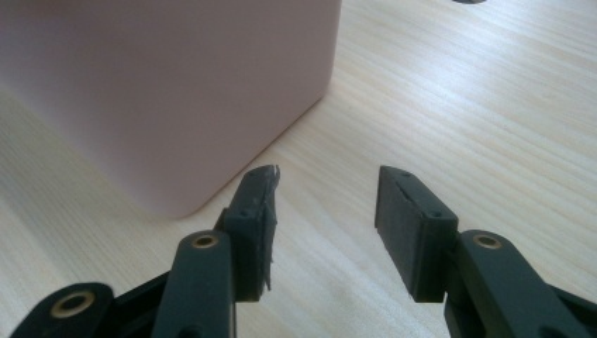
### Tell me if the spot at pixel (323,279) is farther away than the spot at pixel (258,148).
No.

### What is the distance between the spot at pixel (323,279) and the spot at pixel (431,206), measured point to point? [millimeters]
90 mm.

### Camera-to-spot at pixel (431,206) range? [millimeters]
76 mm.

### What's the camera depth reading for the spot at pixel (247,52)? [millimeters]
123 mm.

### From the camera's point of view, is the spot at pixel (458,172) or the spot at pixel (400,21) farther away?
The spot at pixel (400,21).

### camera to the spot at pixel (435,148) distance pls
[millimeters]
193 mm.

